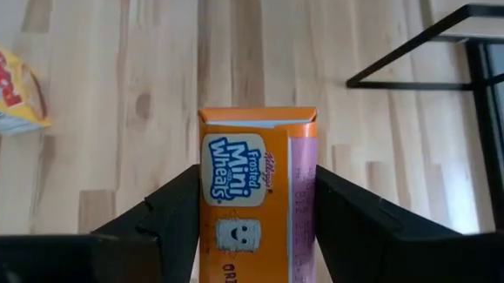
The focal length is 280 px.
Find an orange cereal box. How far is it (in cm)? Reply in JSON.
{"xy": [258, 143], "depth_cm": 8.7}
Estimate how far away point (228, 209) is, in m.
0.088
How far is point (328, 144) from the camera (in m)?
0.374
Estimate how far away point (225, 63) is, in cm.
37.3
